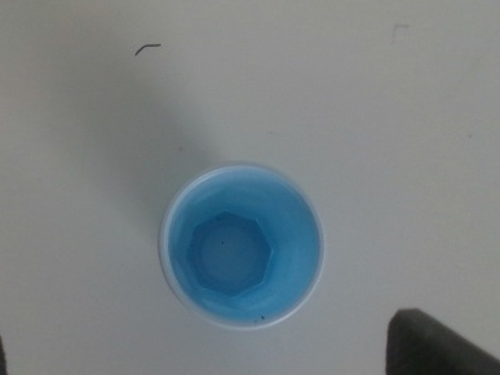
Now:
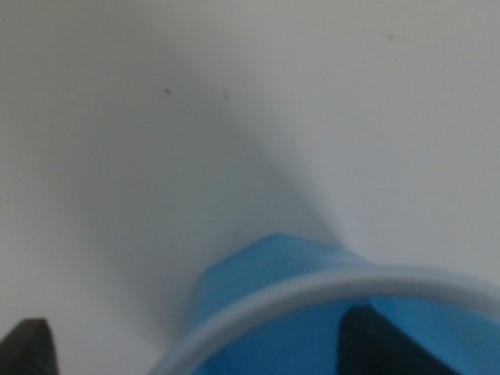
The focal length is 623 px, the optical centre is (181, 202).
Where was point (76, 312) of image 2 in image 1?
[131, 250]
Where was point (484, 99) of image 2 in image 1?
[303, 169]
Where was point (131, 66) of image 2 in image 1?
[161, 151]
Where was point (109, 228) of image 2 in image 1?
[148, 215]
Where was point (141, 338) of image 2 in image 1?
[159, 263]
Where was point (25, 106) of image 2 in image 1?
[117, 164]
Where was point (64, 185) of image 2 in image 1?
[130, 196]
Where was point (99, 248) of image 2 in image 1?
[143, 223]
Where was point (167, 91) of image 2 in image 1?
[175, 161]
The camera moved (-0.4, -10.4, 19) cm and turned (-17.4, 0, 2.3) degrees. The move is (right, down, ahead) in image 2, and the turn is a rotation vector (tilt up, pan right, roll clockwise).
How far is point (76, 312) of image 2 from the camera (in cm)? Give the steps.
Same point in image 1: (131, 250)
Lens distortion: small
Without the rotation = (131, 250) rotated by (17.4, 0, -2.3) degrees = (128, 60)
Shift in y = 60 - 312 = -252 px
Pixels from centre = 60 - 202 = -142 px
Depth = (focal length * move down - pixels from centre * move ahead) / shift = (623 * (-10.4) - (-142) * 19) / (-252) = (-6479.2 - (-2698)) / (-252) = -3781.2 / (-252) = 15.0 cm
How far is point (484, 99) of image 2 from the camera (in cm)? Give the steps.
Same point in image 1: (303, 169)
Lens distortion: small
Without the rotation = (303, 169) rotated by (17.4, 0, -2.3) degrees = (306, -35)
Shift in x = 306 - 484 = -178 px
Pixels from centre = 306 - 181 = 125 px
Depth = (focal length * move right - pixels from centre * move ahead) / shift = (623 * (-0.4) - 125 * 19) / (-178) = (-249.2 - 2375) / (-178) = -2624.2 / (-178) = 14.7 cm
